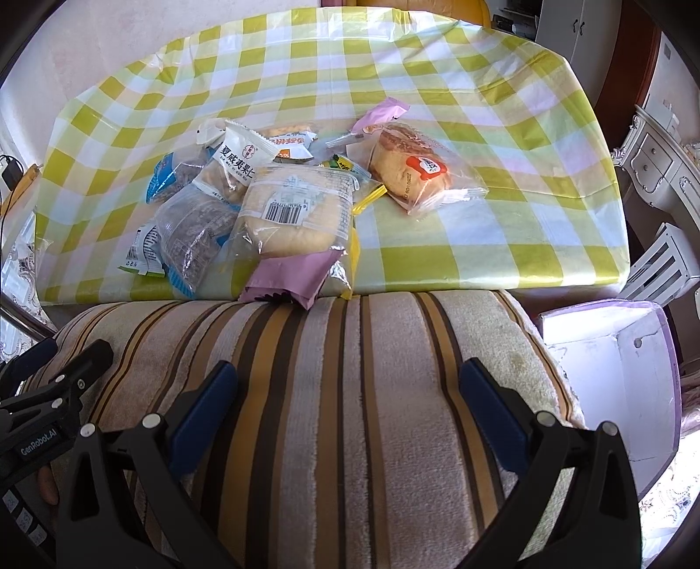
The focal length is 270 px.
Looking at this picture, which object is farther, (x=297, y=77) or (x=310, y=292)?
(x=297, y=77)

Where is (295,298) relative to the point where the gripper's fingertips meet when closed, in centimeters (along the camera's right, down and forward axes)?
(-3.2, -3.1, 2.2)

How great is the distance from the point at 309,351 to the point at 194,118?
1.575 ft

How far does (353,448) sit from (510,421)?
0.05m

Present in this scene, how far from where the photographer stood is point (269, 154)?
0.20m

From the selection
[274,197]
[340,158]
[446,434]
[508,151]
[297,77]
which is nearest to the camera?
[446,434]

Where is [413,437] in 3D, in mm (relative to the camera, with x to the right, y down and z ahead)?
(23, 52, 83)

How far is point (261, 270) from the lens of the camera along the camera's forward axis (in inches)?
6.44

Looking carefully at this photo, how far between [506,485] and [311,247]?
151 mm

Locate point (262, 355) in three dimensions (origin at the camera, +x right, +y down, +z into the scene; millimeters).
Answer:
(-39, 30, 115)

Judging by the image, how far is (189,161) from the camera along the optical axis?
216mm

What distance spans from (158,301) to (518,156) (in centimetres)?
42.5

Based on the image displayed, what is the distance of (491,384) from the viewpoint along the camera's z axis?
8.2 cm

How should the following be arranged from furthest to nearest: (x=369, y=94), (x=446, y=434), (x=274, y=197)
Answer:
(x=369, y=94) → (x=274, y=197) → (x=446, y=434)

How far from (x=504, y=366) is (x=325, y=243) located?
0.12 meters

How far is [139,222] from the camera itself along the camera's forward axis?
23.0cm

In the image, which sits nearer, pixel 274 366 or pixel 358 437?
pixel 358 437

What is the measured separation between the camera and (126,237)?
0.22m

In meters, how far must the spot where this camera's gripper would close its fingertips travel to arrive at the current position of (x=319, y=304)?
0.04

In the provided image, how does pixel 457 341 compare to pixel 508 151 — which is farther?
pixel 508 151

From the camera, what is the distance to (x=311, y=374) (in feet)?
0.35

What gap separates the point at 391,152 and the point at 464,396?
0.586 ft

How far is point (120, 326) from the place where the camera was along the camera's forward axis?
0.420 feet

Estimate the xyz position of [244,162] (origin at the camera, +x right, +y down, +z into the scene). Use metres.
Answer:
(-0.091, -0.109, 0.203)

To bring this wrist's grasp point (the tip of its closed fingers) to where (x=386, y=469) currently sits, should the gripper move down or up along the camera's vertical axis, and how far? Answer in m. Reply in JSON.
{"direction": "down", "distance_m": 0.023}

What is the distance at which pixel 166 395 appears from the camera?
9.5cm

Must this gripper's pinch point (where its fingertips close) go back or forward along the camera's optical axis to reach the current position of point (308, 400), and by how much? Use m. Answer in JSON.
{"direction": "back", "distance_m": 0.032}
